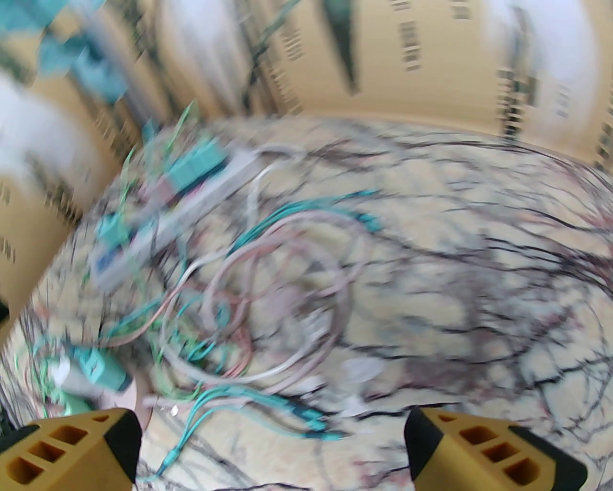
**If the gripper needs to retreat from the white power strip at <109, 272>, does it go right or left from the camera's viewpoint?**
Right

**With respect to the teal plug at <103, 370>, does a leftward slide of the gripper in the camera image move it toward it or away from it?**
Toward it

